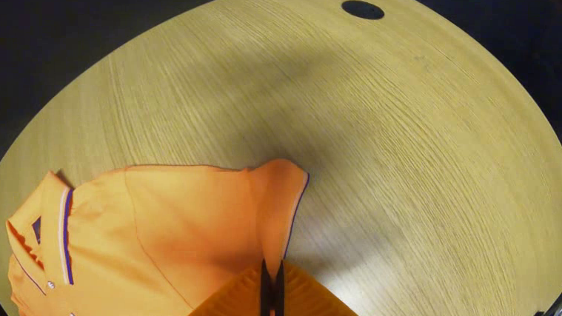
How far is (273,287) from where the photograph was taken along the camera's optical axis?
0.359 ft

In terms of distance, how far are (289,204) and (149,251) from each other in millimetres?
114

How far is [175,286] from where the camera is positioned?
5.40 inches

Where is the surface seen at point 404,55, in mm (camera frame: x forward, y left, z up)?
(198, -128, 120)

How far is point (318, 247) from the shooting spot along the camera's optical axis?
0.476 ft

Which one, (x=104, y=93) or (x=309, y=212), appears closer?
(x=309, y=212)

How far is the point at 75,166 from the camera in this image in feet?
0.554

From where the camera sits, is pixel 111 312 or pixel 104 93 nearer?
pixel 111 312

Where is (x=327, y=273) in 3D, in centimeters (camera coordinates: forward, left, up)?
(13.9, -3.2, -8.7)

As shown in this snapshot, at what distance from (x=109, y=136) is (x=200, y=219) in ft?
0.416

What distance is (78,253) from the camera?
139mm

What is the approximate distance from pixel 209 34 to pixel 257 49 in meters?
0.066

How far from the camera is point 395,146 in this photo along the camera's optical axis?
0.165 m

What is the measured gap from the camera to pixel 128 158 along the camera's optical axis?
0.558 ft

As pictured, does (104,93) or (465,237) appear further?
(104,93)

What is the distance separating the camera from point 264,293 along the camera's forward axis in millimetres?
99

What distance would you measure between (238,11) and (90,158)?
0.799 feet

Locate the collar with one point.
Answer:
(49,229)
